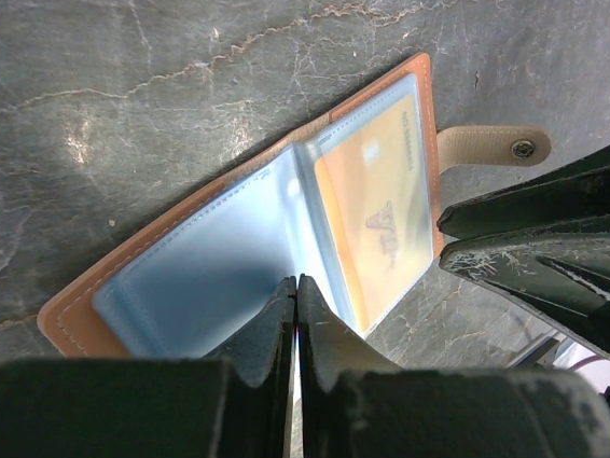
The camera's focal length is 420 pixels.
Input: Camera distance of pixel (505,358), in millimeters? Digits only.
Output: 408
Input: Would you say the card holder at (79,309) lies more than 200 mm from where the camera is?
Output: no
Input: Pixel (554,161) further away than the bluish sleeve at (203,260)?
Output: yes
